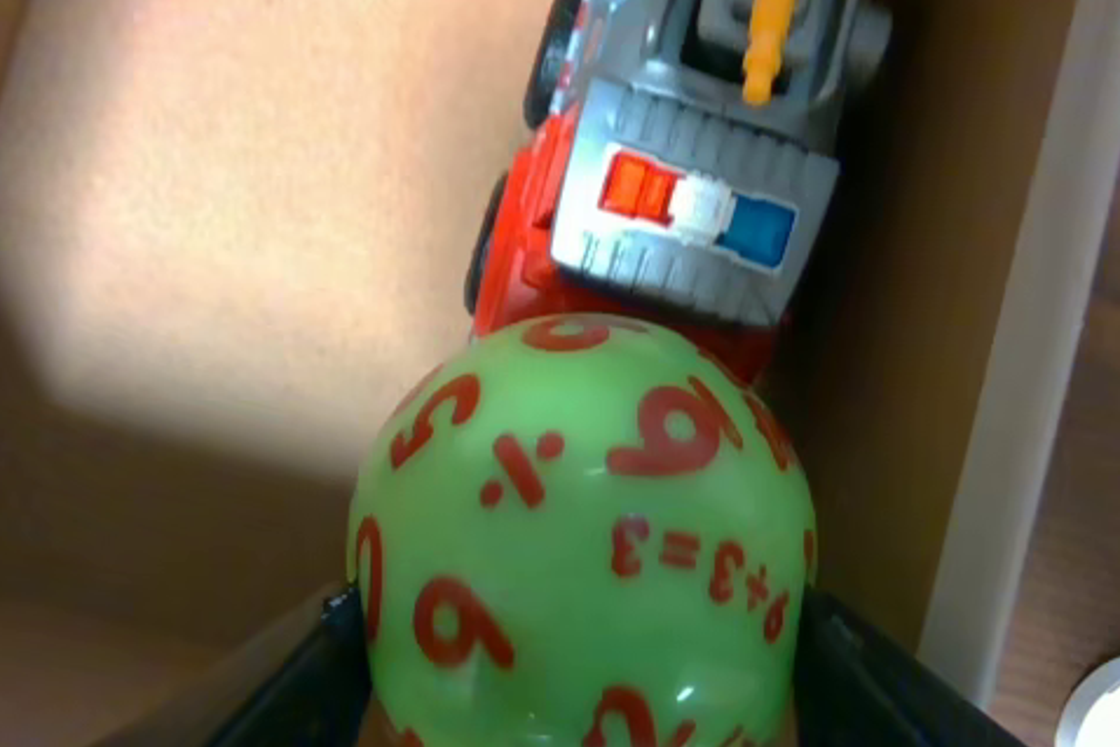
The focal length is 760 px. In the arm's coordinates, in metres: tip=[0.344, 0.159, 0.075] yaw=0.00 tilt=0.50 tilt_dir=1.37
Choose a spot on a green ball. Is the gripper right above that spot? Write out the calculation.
Green ball: pixel (579, 521)
Spot straight below the gripper: (574, 647)
Gap right in the picture ~ -0.001 m
Gap up in the picture ~ 0.018 m
Picture right, in the arm's axes = (cos(yaw), sin(yaw)) = (cos(0.00), sin(0.00)) = (1.000, 0.000)
Picture up, in the arm's axes = (-sin(yaw), cos(yaw)) = (0.000, 1.000)
Move = gap right * picture right + gap up * picture up = -0.001 * (1.000, 0.000) + 0.018 * (0.000, 1.000) = (-0.001, 0.018) m
New position = tip + move = (0.344, 0.159) + (-0.001, 0.018) = (0.343, 0.177) m
Length of the move = sqrt((-0.001)**2 + 0.018**2) = 0.018 m
Lined up (within 0.02 m)? 0.018 < 0.02, so yes
